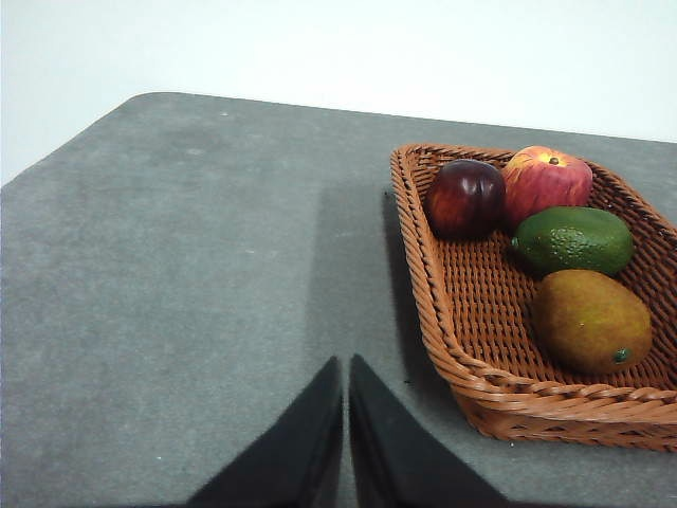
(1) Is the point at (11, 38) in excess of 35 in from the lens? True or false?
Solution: False
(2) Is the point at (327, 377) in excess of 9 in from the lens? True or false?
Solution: False
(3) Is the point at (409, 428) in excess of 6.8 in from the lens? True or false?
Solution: False
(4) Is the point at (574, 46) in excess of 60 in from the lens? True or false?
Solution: False
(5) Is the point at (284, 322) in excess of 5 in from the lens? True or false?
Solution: True
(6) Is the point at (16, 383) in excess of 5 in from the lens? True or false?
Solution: True
